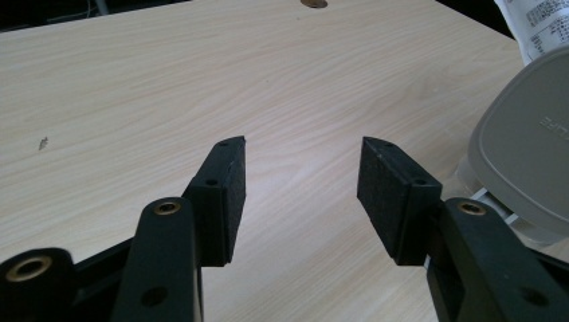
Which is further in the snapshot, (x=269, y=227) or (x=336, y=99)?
(x=336, y=99)

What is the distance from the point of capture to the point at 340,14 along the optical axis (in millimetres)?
496

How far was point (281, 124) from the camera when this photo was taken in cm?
31.3

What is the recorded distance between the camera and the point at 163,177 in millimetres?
255

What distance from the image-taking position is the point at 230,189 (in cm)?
8.4

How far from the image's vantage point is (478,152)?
0.532 feet

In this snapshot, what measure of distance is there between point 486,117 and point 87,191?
0.941ft

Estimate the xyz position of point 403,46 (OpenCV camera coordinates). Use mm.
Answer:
(185, -179, 452)

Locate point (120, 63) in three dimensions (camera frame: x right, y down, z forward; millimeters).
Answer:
(-197, -117, 347)

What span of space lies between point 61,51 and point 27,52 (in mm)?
33

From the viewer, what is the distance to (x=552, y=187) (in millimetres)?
139

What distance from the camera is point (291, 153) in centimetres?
28.9

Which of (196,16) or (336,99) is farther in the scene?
(196,16)

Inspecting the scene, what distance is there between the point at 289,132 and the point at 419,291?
0.18 meters

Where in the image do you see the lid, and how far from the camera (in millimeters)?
[530, 160], 143 millimeters

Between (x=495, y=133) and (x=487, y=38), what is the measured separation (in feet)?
1.56

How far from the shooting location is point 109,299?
0.07 meters

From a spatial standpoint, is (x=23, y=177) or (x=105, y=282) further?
(x=23, y=177)
